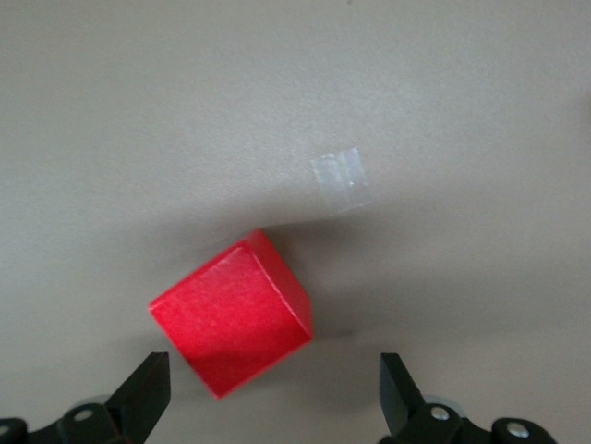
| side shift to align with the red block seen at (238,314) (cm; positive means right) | -1.3 |
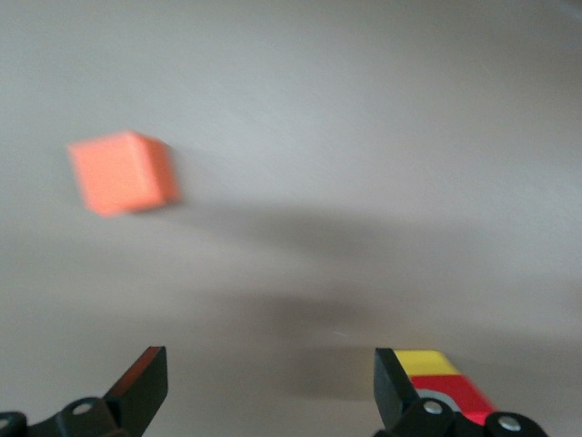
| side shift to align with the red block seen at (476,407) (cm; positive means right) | 14.2 |
